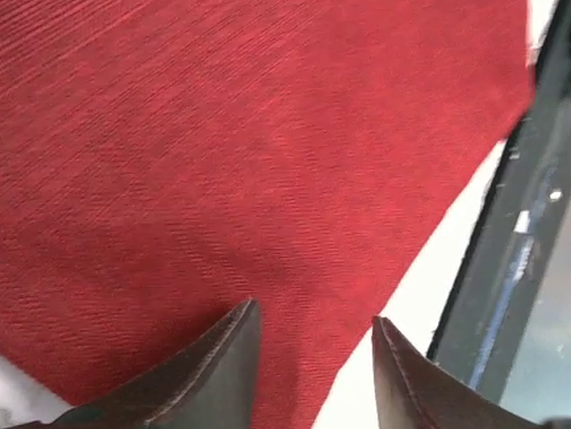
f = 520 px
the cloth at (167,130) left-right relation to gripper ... left
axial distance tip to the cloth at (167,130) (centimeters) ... 3
